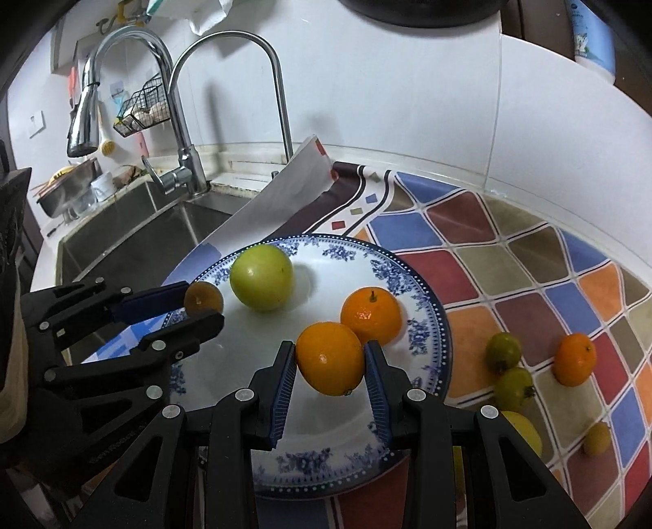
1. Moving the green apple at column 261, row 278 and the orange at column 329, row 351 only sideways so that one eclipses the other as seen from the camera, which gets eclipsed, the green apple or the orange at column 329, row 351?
The green apple.
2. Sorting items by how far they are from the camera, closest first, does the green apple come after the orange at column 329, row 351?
Yes.
